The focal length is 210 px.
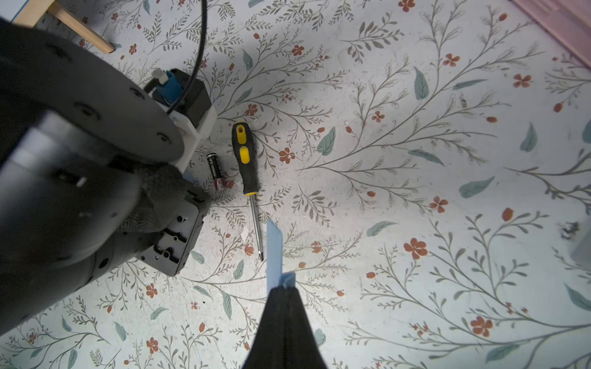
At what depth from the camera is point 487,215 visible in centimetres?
19.4

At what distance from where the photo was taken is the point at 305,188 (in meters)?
0.242

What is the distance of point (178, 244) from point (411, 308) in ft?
0.734

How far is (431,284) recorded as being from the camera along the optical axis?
0.201 meters

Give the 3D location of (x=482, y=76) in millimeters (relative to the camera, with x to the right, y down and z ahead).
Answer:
(196, -97, 206)

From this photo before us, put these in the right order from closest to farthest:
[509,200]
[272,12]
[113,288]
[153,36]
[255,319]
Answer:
[509,200] < [255,319] < [272,12] < [113,288] < [153,36]

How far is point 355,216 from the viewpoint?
8.85 inches

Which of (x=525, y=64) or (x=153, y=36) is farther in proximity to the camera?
(x=153, y=36)

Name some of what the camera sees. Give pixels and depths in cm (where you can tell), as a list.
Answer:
- thin light-blue cover plate (274,249)
- black-and-yellow screwdriver (245,156): 24.1 cm

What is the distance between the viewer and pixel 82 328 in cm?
30.5

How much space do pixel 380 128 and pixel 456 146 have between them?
0.073 metres

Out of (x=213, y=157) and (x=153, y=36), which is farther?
(x=153, y=36)

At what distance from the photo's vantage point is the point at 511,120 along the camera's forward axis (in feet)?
0.645

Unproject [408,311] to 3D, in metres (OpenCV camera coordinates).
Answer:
(0.120, 0.120, 0.203)

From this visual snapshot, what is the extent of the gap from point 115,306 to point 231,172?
9.77 inches

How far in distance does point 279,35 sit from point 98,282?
0.418m

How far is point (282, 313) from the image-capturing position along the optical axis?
7.6cm

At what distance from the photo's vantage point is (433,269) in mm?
201
